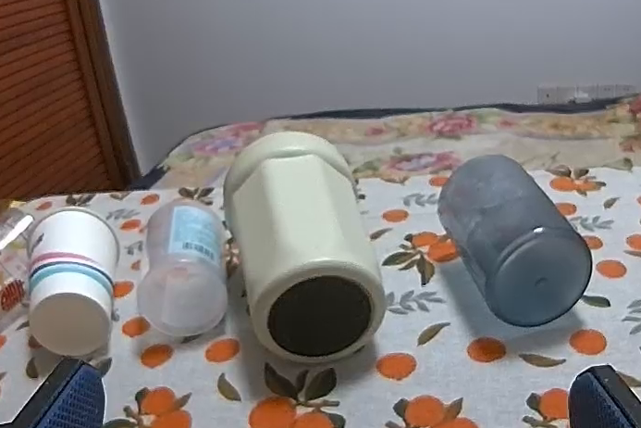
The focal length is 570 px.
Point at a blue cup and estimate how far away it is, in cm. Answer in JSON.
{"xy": [514, 237], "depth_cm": 28.2}
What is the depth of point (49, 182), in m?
1.163
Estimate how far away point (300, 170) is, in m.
0.333
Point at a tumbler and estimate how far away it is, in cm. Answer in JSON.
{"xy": [306, 256], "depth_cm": 26.6}
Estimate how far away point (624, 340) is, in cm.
27.1
